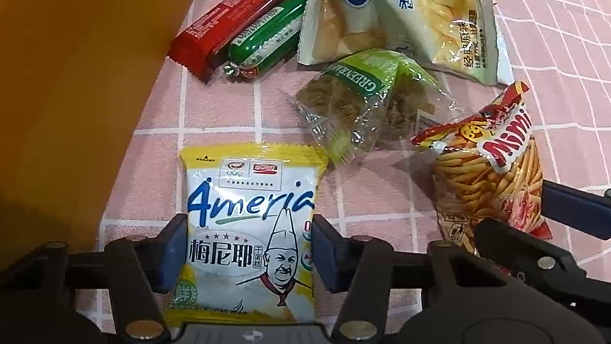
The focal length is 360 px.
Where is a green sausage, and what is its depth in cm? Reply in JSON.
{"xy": [266, 36], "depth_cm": 18.1}
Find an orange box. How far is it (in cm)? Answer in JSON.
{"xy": [31, 85], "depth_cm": 9.3}
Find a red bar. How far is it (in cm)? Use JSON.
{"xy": [246, 7], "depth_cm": 19.5}
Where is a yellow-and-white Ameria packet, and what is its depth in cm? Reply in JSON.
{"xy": [251, 231], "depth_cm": 14.8}
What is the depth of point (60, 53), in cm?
10.3
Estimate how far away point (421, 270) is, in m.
0.086
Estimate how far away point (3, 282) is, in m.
0.067
